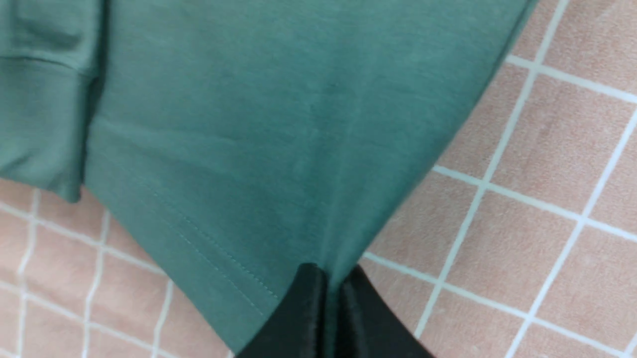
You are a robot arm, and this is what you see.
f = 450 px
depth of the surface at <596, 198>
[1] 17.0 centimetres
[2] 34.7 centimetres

[1] 17.0 centimetres

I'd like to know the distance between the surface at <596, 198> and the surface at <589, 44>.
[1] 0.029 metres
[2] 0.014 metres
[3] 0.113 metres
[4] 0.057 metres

[4] 0.057 metres

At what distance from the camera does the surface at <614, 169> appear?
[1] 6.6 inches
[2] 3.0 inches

[1] 6.6 inches

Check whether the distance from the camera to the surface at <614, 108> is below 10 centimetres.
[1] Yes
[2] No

[2] No

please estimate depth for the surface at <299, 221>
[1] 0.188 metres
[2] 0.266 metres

[1] 0.188 metres

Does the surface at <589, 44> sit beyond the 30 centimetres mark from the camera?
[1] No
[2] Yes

[1] No

